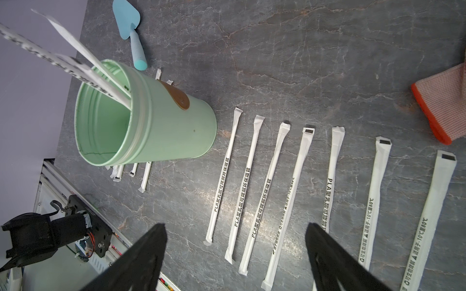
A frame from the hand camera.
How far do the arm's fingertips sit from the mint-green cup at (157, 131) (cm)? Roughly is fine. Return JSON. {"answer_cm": 13}
